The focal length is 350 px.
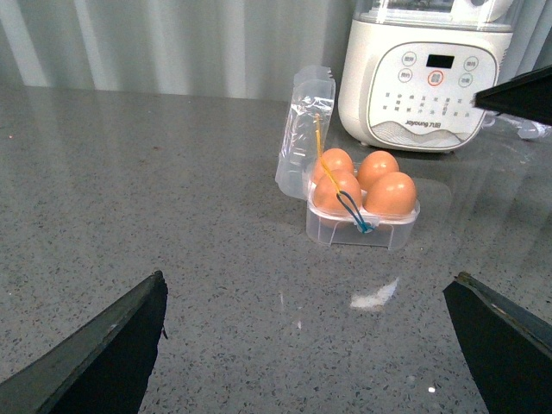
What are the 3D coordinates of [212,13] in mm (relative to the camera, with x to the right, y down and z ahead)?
(-122, -384, 659)

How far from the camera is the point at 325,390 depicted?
0.201 meters

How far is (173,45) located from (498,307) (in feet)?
2.479

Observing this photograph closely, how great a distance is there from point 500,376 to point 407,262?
0.230 m

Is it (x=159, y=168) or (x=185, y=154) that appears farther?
(x=185, y=154)

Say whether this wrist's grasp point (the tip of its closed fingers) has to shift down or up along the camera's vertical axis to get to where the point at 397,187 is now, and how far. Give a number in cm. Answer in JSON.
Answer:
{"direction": "up", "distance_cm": 4.3}

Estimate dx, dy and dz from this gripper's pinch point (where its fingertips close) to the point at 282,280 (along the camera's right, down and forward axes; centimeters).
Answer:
(-0.3, 3.3, 17.4)

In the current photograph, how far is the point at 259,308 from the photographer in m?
0.250

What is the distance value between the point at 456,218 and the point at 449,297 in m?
0.305

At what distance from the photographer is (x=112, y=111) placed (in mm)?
622

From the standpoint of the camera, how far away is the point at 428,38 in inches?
16.07

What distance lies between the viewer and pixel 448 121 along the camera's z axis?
17.76 inches

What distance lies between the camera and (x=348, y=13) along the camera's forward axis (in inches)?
25.26

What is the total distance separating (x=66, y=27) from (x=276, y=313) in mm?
752

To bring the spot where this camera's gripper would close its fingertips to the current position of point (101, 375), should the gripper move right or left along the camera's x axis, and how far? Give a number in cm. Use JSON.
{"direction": "left", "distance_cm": 4.4}

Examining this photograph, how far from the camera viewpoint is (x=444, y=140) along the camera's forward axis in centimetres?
46.4

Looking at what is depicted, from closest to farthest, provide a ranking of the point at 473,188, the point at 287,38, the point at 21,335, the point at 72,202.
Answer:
the point at 21,335, the point at 72,202, the point at 473,188, the point at 287,38

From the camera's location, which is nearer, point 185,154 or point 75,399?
point 75,399

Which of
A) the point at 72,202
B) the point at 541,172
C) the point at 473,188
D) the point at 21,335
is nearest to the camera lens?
the point at 21,335

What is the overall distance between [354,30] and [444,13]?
11.5 centimetres

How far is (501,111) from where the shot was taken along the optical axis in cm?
25.0

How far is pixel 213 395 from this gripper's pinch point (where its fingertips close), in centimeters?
13.3

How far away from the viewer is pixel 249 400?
0.636 ft

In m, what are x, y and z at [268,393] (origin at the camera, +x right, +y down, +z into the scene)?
(-0.004, 0.105, 0.198)

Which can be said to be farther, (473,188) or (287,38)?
(287,38)

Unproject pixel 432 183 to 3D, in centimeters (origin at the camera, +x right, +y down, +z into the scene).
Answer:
(20.0, -3.7, 43.8)

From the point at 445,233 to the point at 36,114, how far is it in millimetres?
665
